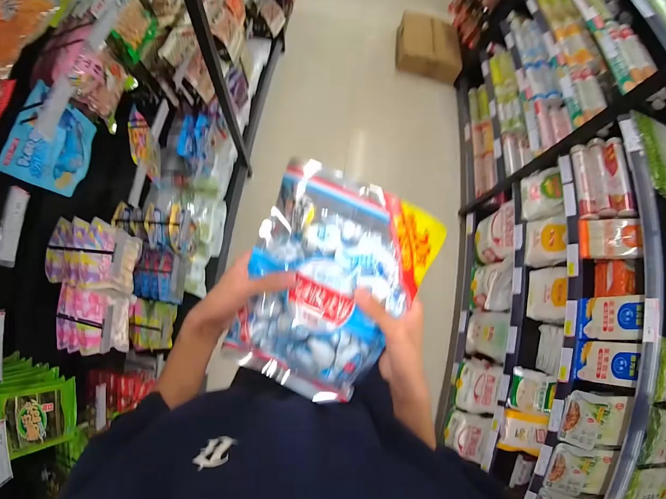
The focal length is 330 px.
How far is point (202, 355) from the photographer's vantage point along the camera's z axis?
1.247 ft

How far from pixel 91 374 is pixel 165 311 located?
374mm

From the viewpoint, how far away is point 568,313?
0.77m

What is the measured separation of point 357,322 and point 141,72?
1002mm

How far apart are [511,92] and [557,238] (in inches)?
28.84

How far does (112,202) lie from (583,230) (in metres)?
1.48

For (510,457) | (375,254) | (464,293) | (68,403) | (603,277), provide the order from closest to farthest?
(375,254) → (68,403) → (603,277) → (510,457) → (464,293)

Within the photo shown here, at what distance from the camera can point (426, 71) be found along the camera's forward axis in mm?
1666

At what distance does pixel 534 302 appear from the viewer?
1.04m

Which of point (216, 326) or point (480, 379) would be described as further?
point (480, 379)

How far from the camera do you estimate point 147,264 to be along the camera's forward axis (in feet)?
3.17

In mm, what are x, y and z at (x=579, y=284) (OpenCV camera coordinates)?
(709, 72, 755)

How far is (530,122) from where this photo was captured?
1.04 metres

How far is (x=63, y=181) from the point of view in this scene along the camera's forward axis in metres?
0.47

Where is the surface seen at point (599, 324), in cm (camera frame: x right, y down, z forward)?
(73.2, 16.8, 66.6)

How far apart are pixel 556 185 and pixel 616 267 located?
1.178 feet

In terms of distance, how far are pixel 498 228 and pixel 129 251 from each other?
4.487 feet

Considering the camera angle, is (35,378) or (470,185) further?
(470,185)

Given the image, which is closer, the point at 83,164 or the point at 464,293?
the point at 83,164

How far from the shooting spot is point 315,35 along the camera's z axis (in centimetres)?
168.4

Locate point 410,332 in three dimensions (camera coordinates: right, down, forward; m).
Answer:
(0.088, 0.090, 0.355)

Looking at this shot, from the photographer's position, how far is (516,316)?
1.03 metres

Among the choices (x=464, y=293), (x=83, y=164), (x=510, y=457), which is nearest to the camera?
(x=83, y=164)
